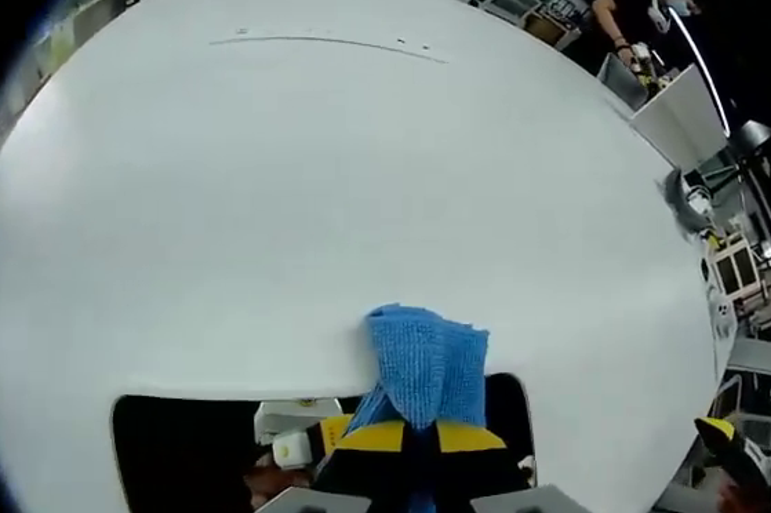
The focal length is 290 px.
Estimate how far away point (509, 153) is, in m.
0.247
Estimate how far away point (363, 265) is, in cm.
15.9
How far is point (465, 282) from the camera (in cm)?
18.0
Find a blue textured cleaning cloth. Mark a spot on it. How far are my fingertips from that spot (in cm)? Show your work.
Where the fingertips would meet: at (408, 414), depth ≈ 12.4 cm
Blue textured cleaning cloth: at (432, 355), depth ≈ 12.4 cm
Forward = object depth - fingertip depth = 12.4 - 12.4 = 0.0 cm
Right of the fingertips ≈ 1.0 cm
Down from the fingertips ≈ -2.7 cm
Total distance = √(forward² + right² + down²) = √(0.0² + 1.0² + (-2.7)²) = 2.9 cm
